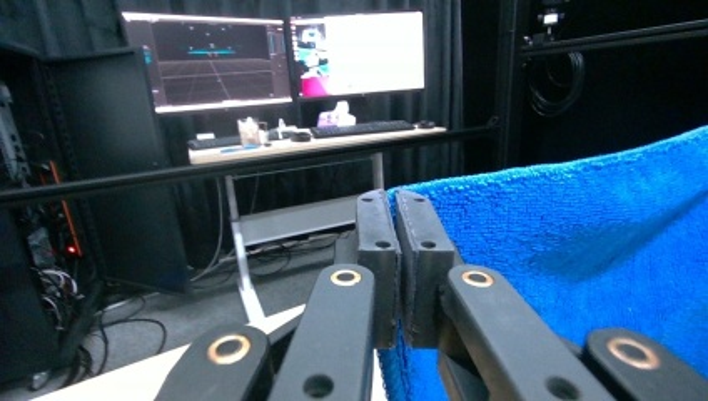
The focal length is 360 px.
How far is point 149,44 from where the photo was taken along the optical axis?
1306 millimetres

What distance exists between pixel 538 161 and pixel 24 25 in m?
2.20

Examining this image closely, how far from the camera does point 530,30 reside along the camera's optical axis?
1354 millimetres

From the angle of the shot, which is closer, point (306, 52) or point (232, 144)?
point (232, 144)

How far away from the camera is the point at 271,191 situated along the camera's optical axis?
2.03 metres

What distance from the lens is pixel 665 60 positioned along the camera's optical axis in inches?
41.05

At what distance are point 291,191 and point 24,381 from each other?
52.39 inches

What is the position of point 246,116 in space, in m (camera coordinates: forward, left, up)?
(1.617, 0.482, 0.379)

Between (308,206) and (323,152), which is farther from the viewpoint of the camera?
(308,206)

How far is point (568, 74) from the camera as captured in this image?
131.5cm

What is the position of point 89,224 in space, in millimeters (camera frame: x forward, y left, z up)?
(1648, 1215, -109)

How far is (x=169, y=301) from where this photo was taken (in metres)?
1.73

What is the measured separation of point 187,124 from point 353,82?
0.77 meters

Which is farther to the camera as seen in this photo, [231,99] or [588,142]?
[231,99]

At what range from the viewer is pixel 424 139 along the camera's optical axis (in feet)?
4.40

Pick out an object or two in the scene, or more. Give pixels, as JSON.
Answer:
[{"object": "blue towel", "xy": [566, 251]}]

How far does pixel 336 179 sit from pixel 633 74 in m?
1.49

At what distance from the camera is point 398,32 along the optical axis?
167.4 centimetres
